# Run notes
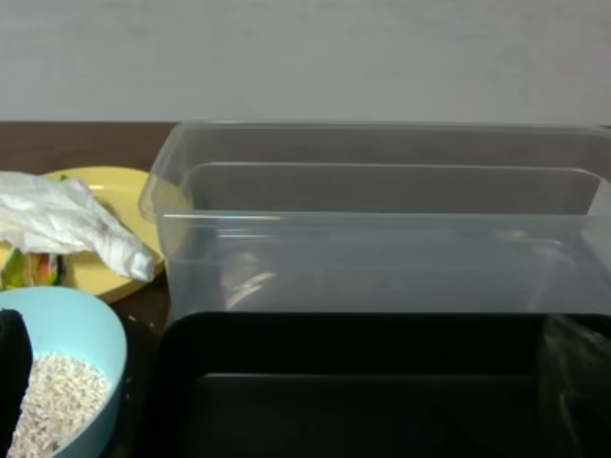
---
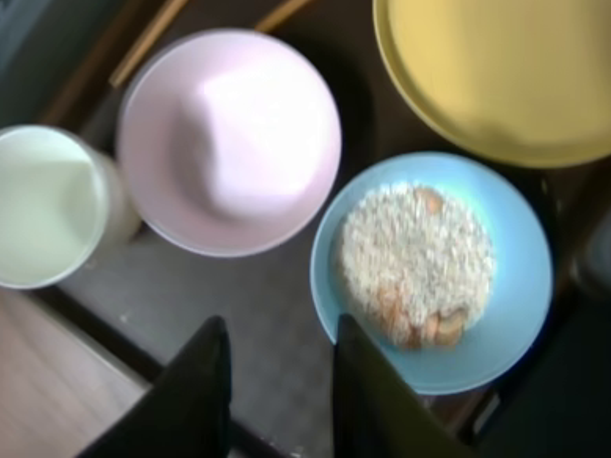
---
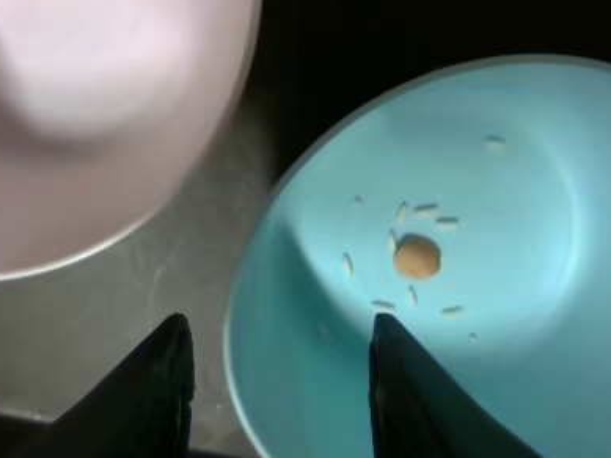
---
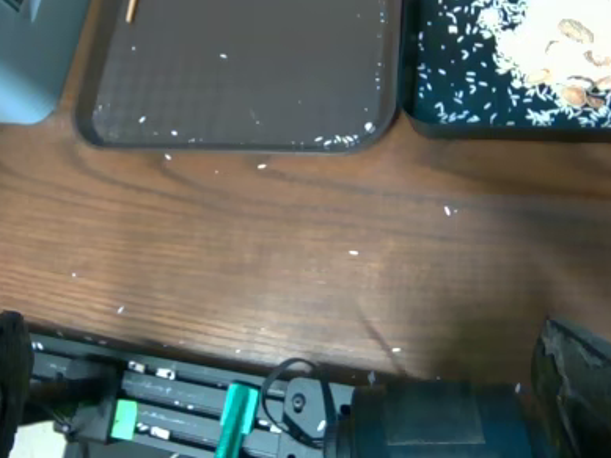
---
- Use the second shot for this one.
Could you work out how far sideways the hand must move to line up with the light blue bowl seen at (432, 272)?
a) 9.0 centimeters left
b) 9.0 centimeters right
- b
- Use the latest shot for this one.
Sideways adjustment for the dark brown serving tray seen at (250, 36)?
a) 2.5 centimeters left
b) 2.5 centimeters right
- a
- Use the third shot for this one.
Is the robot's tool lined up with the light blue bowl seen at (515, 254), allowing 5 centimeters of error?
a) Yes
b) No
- b
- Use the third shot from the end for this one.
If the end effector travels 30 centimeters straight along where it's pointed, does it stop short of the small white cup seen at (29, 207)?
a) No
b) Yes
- a
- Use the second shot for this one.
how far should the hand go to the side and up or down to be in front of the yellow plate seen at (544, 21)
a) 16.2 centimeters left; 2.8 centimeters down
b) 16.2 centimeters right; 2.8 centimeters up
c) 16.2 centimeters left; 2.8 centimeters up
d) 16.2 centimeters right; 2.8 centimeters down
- b
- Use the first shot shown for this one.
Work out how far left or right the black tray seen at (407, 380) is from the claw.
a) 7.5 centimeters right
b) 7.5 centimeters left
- a
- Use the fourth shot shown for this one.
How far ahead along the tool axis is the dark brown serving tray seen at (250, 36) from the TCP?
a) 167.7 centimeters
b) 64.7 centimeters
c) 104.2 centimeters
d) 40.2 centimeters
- d
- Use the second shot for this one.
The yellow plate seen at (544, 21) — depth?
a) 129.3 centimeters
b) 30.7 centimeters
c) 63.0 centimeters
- b
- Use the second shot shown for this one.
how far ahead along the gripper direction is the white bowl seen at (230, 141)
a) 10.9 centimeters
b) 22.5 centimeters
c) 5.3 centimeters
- b
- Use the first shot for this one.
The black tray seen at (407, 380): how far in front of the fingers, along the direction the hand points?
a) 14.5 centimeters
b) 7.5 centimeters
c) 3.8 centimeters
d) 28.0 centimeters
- a
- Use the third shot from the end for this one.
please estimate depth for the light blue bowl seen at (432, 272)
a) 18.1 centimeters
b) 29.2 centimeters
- b
